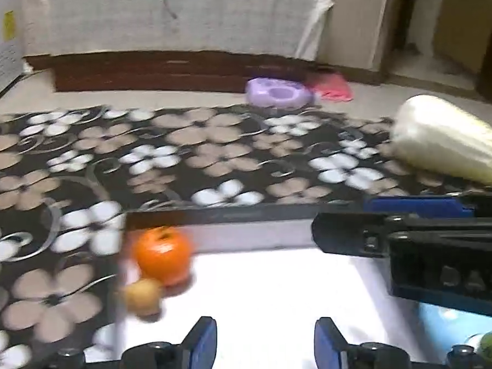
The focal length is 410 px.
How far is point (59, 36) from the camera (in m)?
1.468
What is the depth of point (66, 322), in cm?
24.7
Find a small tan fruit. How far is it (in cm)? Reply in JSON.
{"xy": [144, 297], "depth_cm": 24.8}
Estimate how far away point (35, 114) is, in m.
0.474
